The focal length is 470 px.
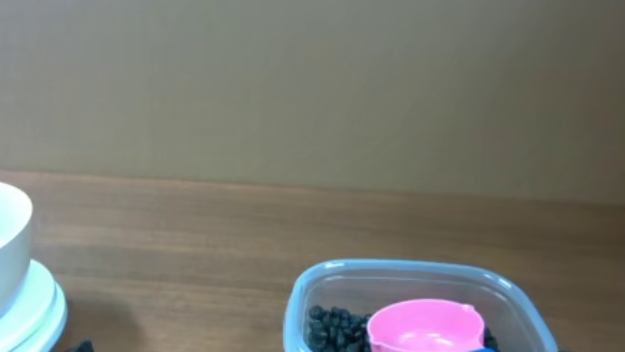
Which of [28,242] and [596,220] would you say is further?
[596,220]

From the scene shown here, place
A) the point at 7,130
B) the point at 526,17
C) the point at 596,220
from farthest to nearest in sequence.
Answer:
1. the point at 7,130
2. the point at 596,220
3. the point at 526,17

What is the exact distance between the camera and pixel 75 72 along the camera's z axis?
23.33 inches

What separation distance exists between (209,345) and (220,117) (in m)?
0.329

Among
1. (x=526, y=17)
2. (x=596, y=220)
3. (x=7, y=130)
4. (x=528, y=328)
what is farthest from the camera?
(x=7, y=130)

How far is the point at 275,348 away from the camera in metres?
0.352

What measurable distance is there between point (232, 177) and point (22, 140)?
28.2cm

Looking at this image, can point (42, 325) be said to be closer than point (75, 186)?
Yes

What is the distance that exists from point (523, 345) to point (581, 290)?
0.200 meters

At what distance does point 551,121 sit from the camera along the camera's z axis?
591 millimetres

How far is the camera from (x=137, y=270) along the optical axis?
439mm

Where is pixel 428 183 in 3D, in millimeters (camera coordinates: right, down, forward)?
(159, 10, 631)

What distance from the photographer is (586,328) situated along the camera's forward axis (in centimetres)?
38.9

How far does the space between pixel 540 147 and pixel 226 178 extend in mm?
420

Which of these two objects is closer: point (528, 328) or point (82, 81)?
point (528, 328)

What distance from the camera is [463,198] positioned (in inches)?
24.60

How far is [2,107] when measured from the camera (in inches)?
24.14

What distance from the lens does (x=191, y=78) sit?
1.931 feet

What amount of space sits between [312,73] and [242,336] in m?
0.338

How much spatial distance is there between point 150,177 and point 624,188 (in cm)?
64.8

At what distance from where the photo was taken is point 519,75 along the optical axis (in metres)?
0.572

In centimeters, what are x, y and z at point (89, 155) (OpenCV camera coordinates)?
(-29.9, -2.6, 63.4)

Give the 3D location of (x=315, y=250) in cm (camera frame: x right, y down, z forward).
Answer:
(0.3, 7.9, 48.6)
